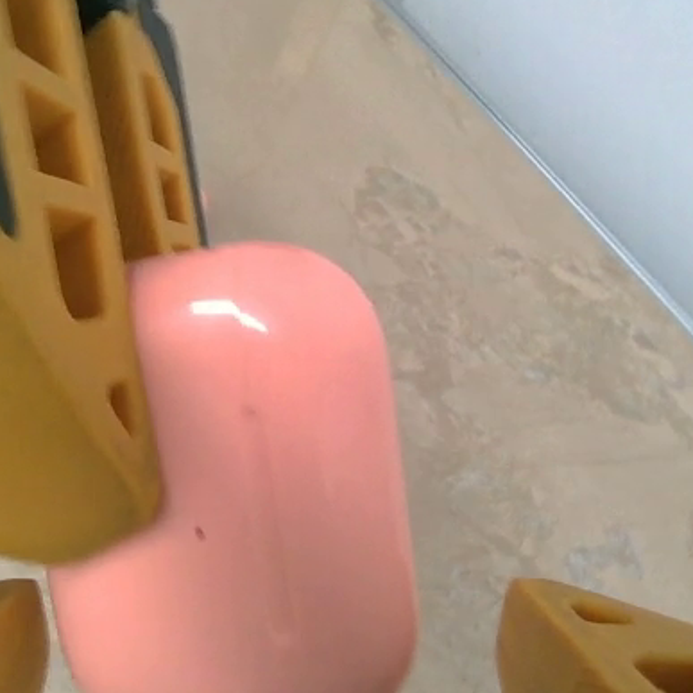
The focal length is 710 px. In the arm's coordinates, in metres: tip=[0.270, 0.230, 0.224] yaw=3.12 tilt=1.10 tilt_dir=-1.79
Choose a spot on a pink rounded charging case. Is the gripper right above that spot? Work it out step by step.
Pink rounded charging case: at (249, 618)
Going straight down, the gripper lands at: (273, 613)
Gap right in the picture ≈ -0.009 m
Gap up in the picture ≈ -0.005 m
Picture right, in the arm's axes = (cos(yaw), sin(yaw)) = (cos(3.12), sin(3.12)) = (-1.000, 0.022)
Picture up, in the arm's axes = (-sin(yaw), cos(yaw)) = (-0.022, -1.000)
Move = gap right · picture right + gap up · picture up = -0.009 · (-1.000, 0.022) + (-0.005) · (-0.022, -1.000) = (0.009, 0.005) m
Target = tip + move = (0.270, 0.230) + (0.009, 0.005) = (0.279, 0.235) m
Distance to move = √(0.009² + 0.005²) = 0.010 m
Lined up (within 0.02 m)? 0.010 < 0.02, so yes
